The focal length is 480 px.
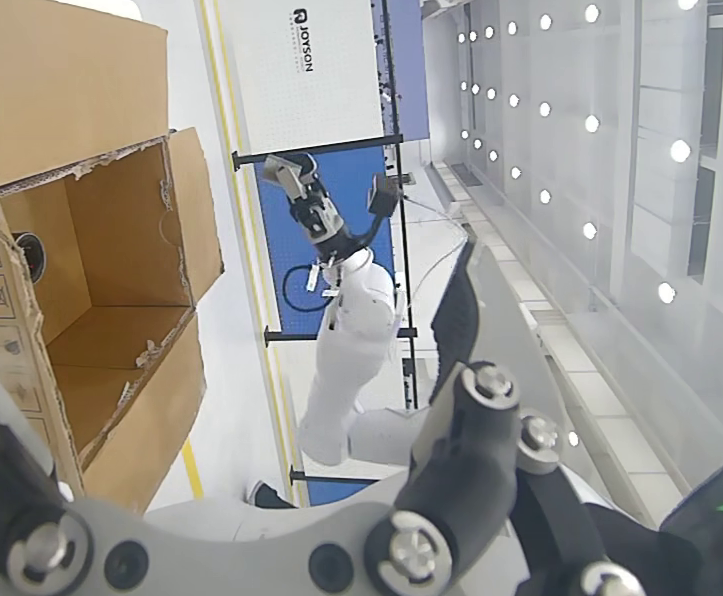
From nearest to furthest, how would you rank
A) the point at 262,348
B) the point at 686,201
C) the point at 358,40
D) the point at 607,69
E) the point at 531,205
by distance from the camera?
1. the point at 358,40
2. the point at 262,348
3. the point at 686,201
4. the point at 607,69
5. the point at 531,205

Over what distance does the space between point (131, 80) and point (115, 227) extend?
9.07 inches

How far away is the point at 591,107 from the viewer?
19.068 feet

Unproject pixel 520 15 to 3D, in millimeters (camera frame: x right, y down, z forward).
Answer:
(2159, -3754, 6553)

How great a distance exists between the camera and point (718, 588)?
1.717 ft

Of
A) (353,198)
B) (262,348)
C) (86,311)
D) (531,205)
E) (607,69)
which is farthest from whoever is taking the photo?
(531,205)

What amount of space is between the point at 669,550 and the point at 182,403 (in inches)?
20.56

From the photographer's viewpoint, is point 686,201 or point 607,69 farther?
point 607,69

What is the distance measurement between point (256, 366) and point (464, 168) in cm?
517.4

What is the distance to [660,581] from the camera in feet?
1.797

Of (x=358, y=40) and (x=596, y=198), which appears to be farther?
(x=596, y=198)

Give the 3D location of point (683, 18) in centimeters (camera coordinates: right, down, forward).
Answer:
(287.5, -247.3, 457.8)

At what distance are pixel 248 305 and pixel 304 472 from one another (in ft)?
4.979

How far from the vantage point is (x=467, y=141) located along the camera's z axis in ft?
24.430

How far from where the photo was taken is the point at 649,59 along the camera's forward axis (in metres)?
5.005

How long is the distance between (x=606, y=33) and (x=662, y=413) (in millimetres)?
3864

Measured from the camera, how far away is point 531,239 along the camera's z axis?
7.107m

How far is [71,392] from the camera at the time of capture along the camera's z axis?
17.00 inches

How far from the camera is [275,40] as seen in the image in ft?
9.456

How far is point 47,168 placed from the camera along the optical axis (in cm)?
29.3

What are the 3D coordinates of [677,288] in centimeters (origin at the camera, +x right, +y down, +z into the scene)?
(287.9, -11.4, 517.6)

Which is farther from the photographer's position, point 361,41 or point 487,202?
point 487,202

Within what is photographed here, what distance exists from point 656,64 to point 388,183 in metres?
5.497
